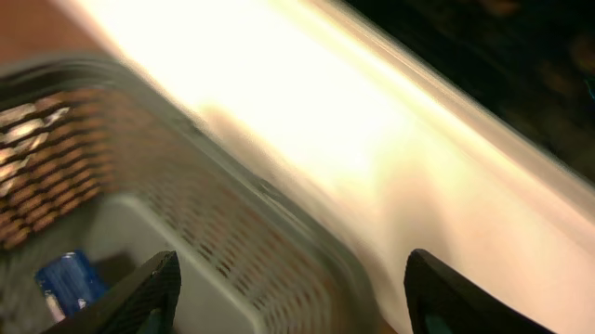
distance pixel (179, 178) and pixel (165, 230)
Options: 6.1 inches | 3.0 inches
6.1 inches
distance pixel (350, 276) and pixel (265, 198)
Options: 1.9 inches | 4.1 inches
4.1 inches
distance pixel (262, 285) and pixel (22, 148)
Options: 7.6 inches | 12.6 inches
12.6 inches
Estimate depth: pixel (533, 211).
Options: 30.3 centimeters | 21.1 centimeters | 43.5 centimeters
30.3 centimeters
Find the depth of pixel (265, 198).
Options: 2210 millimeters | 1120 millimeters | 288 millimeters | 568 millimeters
288 millimeters
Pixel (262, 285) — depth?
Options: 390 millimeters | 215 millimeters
390 millimeters
